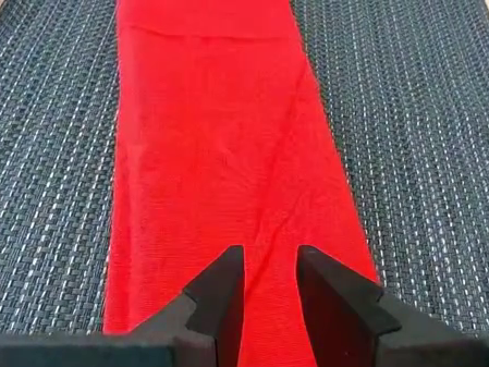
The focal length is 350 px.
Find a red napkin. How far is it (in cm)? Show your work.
Pixel: (230, 175)
Edges: (114, 189), (352, 199)
Span in pixels = sqrt((352 - 114)**2 + (199 - 189)**2) = 238 px
True span ~ 12.2 cm
Distance = focal length * true span / span in pixels = 350 * 12.2 / 238 = 17.9 cm
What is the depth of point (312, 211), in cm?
17.7
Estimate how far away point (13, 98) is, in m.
0.191
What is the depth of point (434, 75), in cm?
25.3
